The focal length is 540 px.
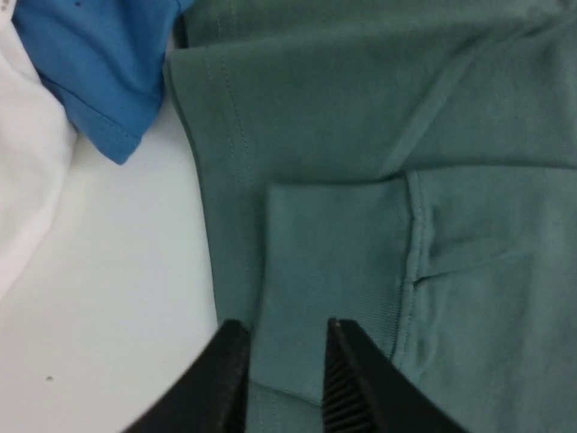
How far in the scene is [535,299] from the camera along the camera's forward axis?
19.3 cm

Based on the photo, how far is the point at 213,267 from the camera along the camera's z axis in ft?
0.754

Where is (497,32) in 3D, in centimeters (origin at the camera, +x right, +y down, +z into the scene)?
(7.4, -6.5, 19.5)

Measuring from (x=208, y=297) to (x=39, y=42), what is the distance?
12.1 centimetres

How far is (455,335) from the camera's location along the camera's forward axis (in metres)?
0.199

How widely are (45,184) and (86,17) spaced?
72mm

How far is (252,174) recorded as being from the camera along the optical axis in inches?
8.83

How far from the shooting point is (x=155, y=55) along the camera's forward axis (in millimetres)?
218

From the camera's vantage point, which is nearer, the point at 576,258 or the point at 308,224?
the point at 576,258

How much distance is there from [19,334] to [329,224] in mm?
158

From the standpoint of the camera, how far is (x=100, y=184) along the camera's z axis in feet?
0.799

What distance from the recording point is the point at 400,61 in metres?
0.204

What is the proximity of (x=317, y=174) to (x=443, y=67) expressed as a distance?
0.060 metres

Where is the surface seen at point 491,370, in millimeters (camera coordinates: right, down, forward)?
(74, 56, 199)

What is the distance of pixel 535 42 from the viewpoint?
0.189 meters

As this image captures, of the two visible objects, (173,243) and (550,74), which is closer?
(550,74)

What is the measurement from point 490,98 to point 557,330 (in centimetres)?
8.4

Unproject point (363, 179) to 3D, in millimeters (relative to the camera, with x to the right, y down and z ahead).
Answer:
(29, -14, 209)

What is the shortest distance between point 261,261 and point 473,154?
0.302ft

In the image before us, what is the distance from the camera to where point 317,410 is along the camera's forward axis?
0.220 m
